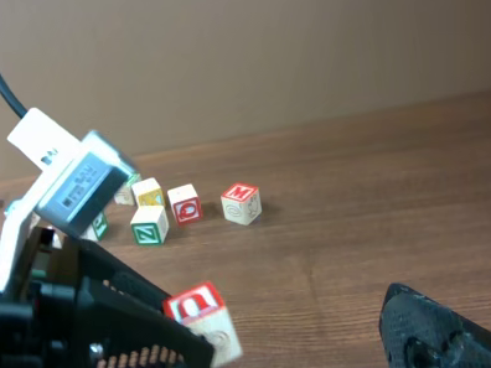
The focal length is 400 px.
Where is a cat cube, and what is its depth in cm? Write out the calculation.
Position in the image: (242, 206)
Endpoints: (241, 184), (241, 223)
Size in the image = 223 − 184 = 39 px
Physical size ≈ 4.3 cm
Distance = focal length × physical size ÷ size in the image = 400 × 4.3 ÷ 39 = 44.1 cm
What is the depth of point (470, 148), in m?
0.468
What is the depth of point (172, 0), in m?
0.551
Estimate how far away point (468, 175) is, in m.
0.421
